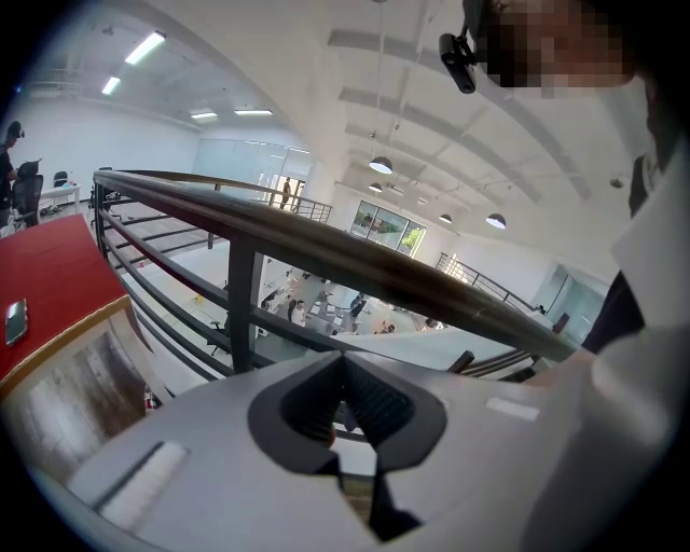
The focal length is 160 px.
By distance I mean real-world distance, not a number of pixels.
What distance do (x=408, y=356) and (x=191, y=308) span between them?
4912mm

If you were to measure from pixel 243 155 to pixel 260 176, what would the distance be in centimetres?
101.8

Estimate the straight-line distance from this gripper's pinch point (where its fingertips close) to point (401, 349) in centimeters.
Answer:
234.1

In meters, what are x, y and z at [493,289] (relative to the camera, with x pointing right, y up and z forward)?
(4.199, -0.345, 3.610)

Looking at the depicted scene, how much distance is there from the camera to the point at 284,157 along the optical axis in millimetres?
3982

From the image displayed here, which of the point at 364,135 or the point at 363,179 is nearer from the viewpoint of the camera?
the point at 364,135

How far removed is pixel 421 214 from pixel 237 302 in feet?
23.623

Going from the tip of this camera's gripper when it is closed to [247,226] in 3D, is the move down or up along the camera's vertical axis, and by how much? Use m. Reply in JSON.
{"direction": "up", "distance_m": 0.131}

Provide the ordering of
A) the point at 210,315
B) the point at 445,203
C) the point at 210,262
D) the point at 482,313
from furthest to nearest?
the point at 445,203
the point at 210,315
the point at 210,262
the point at 482,313

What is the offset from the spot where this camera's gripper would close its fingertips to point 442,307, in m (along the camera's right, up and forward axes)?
(0.138, 0.009, 0.105)

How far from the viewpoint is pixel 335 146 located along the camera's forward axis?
390.3 centimetres

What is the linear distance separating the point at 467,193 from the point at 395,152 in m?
2.665

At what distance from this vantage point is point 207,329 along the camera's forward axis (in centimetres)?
41.9

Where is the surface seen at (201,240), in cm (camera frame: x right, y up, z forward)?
(-159.3, 40.9, 149.7)

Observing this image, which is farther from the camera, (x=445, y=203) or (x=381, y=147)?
(x=445, y=203)

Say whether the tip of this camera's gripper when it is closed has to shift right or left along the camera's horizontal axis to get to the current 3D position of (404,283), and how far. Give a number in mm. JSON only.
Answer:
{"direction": "right", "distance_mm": 77}

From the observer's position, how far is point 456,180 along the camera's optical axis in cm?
386.0

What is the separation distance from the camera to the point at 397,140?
349.5 cm

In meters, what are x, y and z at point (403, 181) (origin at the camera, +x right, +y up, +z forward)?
(2.432, 3.780, 5.725)

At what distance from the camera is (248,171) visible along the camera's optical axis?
414.0 cm

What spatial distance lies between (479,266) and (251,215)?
6.149 metres

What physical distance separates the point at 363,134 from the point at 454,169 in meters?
2.674

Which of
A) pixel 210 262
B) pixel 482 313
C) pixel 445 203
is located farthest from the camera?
pixel 445 203

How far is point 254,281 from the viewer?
27.8cm

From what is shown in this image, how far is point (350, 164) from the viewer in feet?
19.759

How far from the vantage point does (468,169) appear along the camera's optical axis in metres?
3.179

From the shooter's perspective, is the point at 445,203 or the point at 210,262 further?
the point at 445,203
